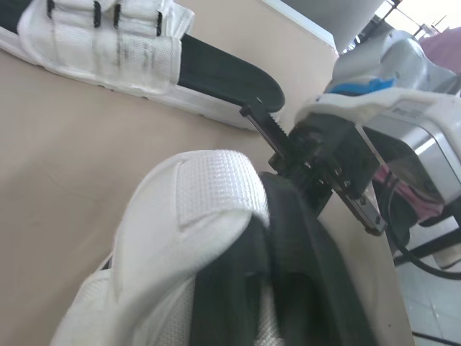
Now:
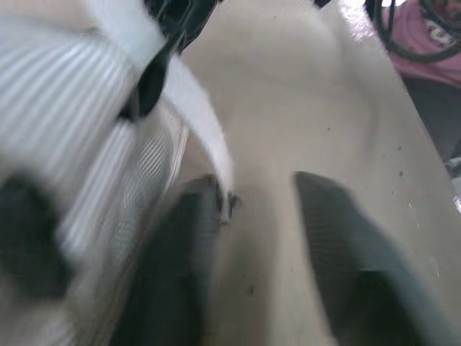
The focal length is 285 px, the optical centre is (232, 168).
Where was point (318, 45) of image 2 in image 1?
[342, 212]
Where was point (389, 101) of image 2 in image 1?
[386, 280]
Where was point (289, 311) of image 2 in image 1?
out of view
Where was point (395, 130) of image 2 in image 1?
[390, 312]
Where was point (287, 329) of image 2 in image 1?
out of view
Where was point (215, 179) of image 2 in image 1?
out of view
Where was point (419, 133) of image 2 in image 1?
[404, 315]
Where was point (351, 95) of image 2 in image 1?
[364, 272]
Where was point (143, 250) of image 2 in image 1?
on the gripper
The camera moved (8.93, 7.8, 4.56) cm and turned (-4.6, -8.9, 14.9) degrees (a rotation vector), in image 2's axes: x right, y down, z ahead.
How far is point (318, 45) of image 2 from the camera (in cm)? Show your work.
Same point in image 1: (342, 212)
Lens distortion: small
Without the rotation = (342, 212) rotated by (4.6, 8.9, -14.9) degrees = (401, 154)
Shift in y = 154 - 45 = 109 px
Pixels from centre = 154 - 168 = -14 px
Depth = (focal length * move down - pixels from centre * move ahead) / shift = (285 * 7.8 - (-14) * 4.56) / 109 = (2223 - (-63.84)) / 109 = 2286.84 / 109 = 21.0 cm
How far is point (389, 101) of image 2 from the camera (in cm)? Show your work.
Same point in image 1: (386, 280)
Lens distortion: small
Without the rotation = (386, 280) rotated by (4.6, 8.9, -14.9) degrees = (468, 213)
Shift in y = 213 - 101 = 112 px
Pixels from centre = 213 - 168 = 45 px
Depth = (focal length * move down - pixels from centre * move ahead) / shift = (285 * 7.8 - 45 * 4.56) / 112 = (2223 - 205.2) / 112 = 2017.8 / 112 = 18.0 cm
